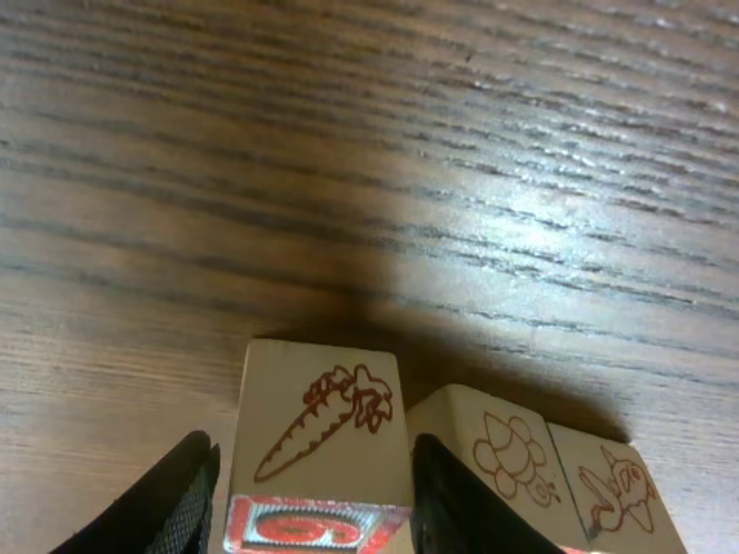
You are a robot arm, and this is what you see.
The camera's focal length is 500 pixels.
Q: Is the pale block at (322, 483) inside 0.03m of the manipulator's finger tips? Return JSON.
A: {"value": true}
